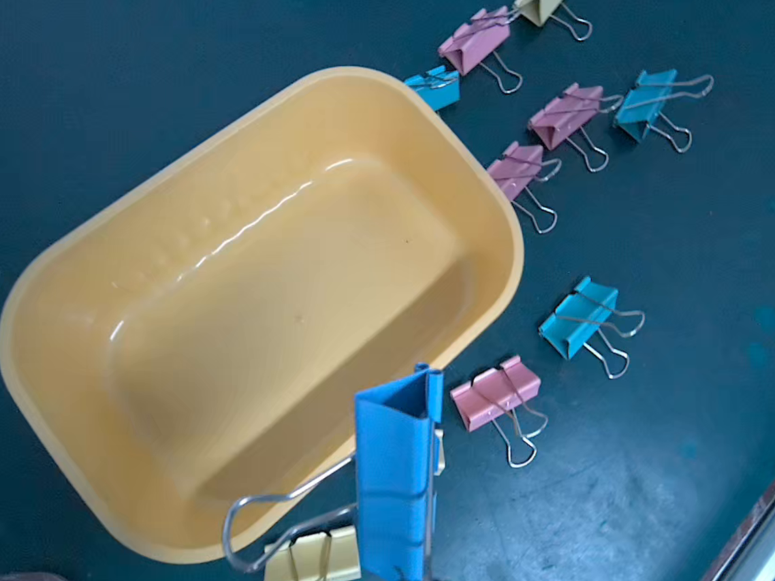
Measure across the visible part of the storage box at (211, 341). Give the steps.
True size ≈ 24.4 cm
Opposite edges: (57, 463), (462, 144)
Apparent size = sqrt((462 - 57)^2 + (463 - 144)^2) = 516 px
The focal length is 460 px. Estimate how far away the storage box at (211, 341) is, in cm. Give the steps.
Distance = focal length * true size / apparent size = 460 * 24.4 / 516 = 21.8 cm
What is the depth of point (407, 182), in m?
0.310
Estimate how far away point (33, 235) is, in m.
0.287
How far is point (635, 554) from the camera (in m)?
0.290
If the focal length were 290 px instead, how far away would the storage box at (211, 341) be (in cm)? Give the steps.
Distance = focal length * true size / apparent size = 290 * 24.4 / 516 = 13.7 cm
